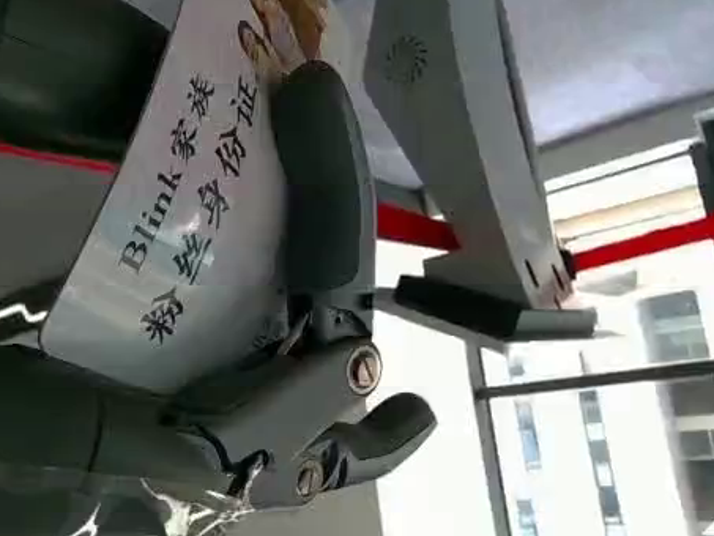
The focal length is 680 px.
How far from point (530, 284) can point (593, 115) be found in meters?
2.07

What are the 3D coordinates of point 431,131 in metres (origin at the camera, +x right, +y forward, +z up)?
(0.124, 1.163, 0.233)

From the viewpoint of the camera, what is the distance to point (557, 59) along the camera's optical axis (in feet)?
7.63

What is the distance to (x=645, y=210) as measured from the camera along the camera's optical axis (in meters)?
3.34

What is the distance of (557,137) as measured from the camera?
10.174 ft

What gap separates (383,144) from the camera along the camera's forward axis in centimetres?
298.1

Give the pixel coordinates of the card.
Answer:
(200,205)

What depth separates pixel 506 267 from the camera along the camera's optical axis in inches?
42.14

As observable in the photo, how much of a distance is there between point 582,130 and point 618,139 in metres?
0.16

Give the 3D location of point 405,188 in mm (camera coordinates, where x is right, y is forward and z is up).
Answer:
(239, 3453, 404)

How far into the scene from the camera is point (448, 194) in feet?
3.73

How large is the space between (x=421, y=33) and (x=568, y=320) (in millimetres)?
545

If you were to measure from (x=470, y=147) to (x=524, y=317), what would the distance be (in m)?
0.29

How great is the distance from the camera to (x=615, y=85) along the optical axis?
8.574 feet

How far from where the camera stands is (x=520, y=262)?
1.08 metres
